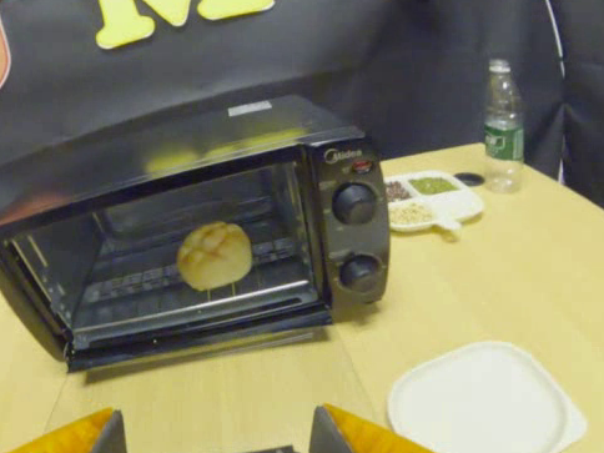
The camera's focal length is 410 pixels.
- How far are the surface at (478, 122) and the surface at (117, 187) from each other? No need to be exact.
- 33 in
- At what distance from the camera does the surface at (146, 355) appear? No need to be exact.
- 13 in
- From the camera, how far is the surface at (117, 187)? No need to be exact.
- 11 in
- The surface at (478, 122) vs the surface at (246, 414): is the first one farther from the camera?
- yes
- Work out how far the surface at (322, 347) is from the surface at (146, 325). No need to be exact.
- 7 in
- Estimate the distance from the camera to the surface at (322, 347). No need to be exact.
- 14 in
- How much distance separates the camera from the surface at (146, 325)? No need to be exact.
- 14 in
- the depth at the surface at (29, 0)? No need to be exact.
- 21 in
